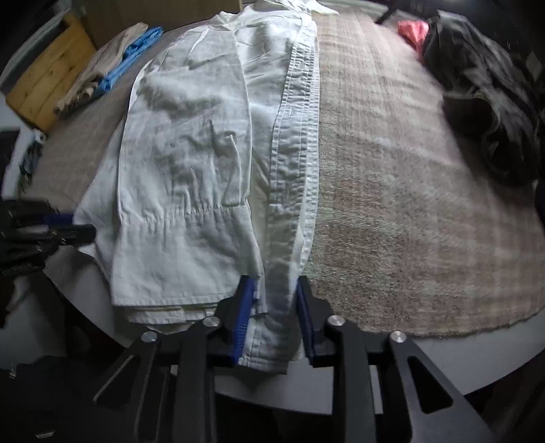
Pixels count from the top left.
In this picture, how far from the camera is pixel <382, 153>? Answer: Approx. 15.0 centimetres.
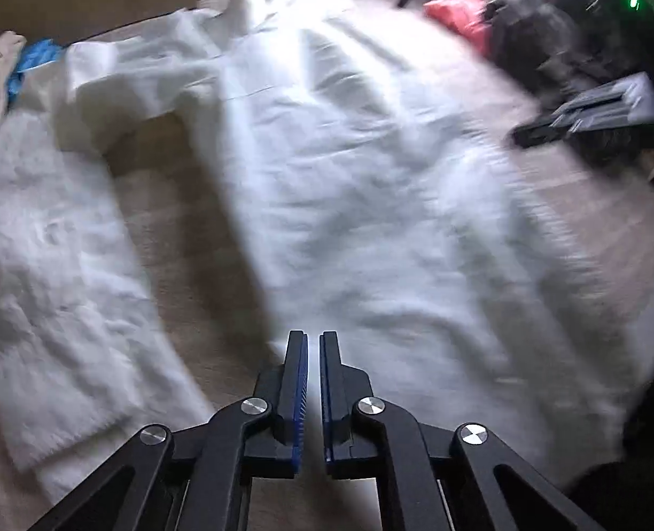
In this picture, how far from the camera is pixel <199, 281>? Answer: Approx. 15.3 centimetres.
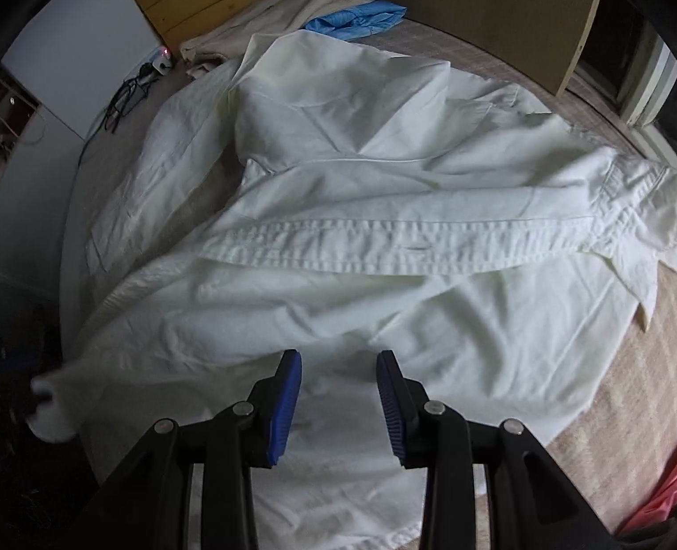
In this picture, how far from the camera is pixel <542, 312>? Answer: Approx. 10.5 centimetres.
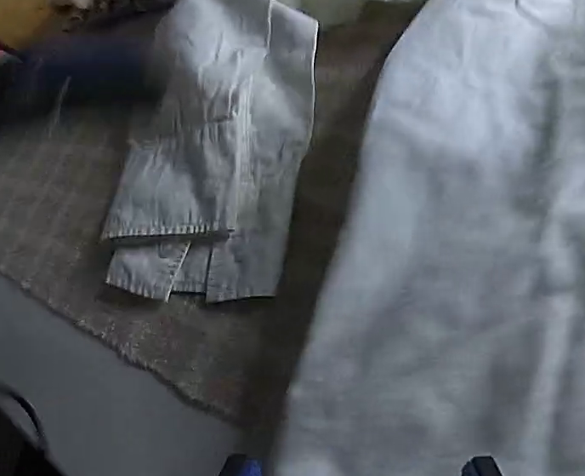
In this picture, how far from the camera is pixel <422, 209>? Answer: Approx. 18.1 centimetres.
